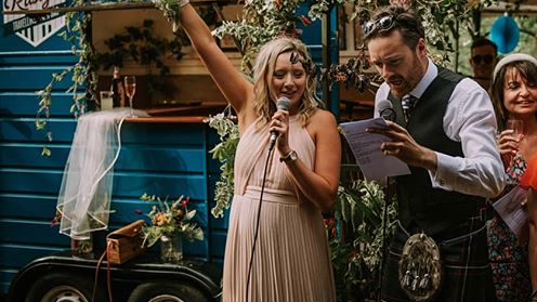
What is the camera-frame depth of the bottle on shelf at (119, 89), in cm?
594.1
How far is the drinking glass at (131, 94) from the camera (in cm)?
564.5
